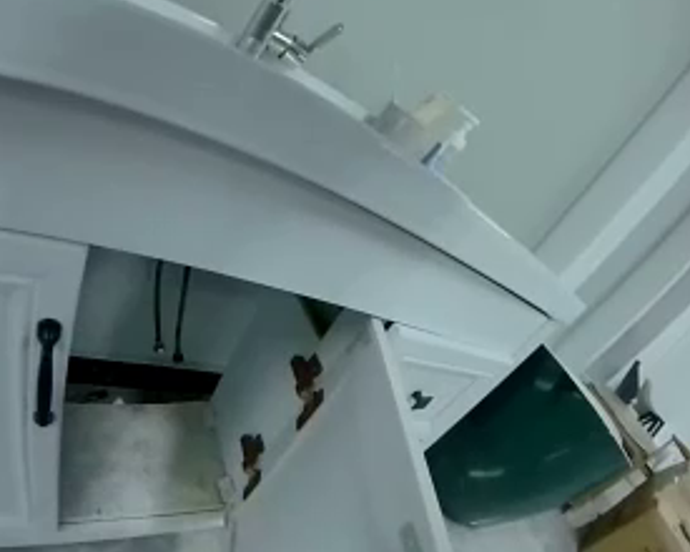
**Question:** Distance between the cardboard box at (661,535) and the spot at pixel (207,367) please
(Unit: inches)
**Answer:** Around 77.7 in.

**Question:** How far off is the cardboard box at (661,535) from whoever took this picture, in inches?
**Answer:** Roughly 43.6 in from the viewpoint.

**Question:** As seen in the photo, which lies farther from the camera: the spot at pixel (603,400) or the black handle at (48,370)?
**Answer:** The farther one is the spot at pixel (603,400).

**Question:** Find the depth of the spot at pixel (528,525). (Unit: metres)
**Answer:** The spot at pixel (528,525) sits about 1.300 m away.

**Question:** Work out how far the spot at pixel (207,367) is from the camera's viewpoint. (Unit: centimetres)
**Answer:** Estimated at 84.1 cm.

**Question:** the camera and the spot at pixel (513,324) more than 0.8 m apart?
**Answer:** Nope.

